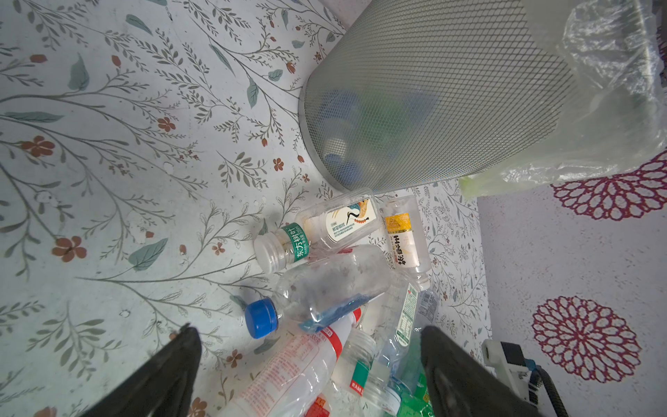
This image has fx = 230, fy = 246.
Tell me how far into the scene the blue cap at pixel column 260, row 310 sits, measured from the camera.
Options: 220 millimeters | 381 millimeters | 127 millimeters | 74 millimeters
220 millimeters
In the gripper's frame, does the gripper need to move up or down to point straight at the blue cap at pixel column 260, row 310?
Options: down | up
down
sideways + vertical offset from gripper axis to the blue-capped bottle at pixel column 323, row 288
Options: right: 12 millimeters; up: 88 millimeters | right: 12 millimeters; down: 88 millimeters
right: 12 millimeters; down: 88 millimeters
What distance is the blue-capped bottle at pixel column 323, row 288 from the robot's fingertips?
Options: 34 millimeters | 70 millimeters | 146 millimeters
146 millimeters
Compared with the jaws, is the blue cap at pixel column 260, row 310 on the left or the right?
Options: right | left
left
